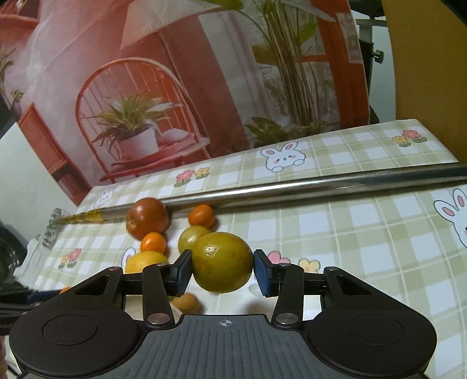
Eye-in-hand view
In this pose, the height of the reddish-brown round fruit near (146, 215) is 5.8 cm.
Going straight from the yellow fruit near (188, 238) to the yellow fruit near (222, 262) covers 13.4 cm.
